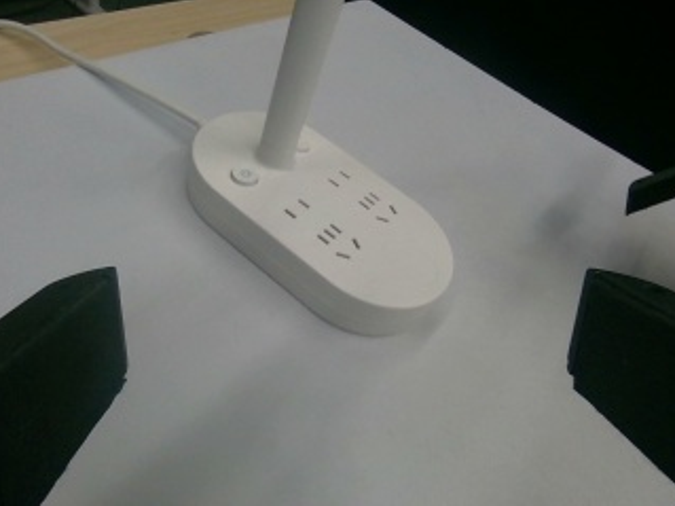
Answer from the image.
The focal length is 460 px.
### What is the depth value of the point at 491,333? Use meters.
I'd estimate 0.295 m.

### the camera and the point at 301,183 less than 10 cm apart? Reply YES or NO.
NO

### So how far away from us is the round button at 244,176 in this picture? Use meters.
Close to 0.262 m.

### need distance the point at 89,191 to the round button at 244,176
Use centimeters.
approx 9.3 cm

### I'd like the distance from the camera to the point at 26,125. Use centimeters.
It's roughly 27.7 cm from the lens.

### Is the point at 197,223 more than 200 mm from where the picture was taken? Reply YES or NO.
YES

